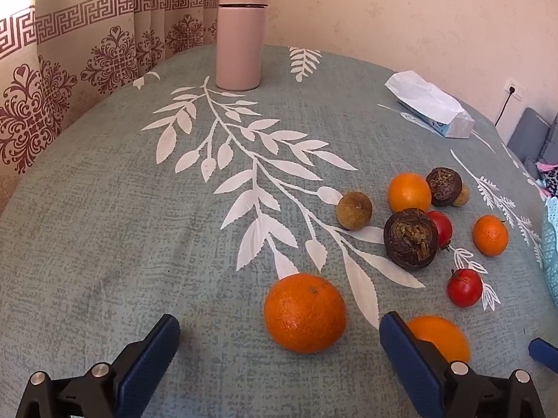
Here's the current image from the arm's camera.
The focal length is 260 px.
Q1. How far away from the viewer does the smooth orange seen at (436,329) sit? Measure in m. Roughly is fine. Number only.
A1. 0.11

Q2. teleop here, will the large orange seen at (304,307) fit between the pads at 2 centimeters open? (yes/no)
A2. No.

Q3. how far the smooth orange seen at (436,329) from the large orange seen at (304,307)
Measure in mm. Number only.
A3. 70

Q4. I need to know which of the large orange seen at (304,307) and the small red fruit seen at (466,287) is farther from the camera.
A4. small red fruit

